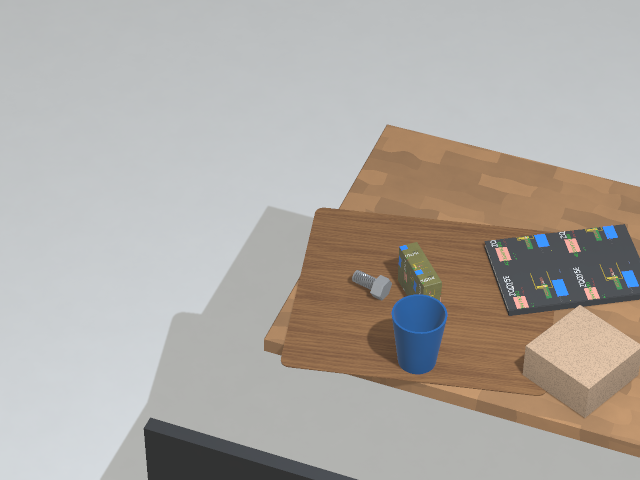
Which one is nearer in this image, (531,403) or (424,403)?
(531,403)

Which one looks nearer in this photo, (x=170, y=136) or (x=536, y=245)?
(x=536, y=245)

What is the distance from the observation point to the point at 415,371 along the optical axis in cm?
281.8

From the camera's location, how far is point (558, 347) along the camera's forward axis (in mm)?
2779

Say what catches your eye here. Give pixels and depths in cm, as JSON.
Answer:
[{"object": "bolt", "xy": [373, 284], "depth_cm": 291.9}, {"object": "book", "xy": [565, 269], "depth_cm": 296.7}]

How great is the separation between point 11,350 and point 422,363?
128.5 cm

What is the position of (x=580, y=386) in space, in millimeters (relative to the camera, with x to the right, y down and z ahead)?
(360, 203, 2734)

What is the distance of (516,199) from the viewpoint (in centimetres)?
310.4

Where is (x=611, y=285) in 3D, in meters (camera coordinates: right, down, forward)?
(0.434, 0.068, 2.942)

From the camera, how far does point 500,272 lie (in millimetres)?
2961

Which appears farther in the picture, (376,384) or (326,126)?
(326,126)

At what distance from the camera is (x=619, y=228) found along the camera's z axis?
303.5 centimetres

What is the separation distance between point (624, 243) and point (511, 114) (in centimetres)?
141.2

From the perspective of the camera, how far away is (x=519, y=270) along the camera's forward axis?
2965 millimetres

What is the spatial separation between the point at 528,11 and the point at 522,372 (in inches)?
78.70

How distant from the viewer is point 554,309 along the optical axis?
2.919 m

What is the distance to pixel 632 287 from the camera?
2.939m

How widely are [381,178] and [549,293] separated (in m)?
0.367
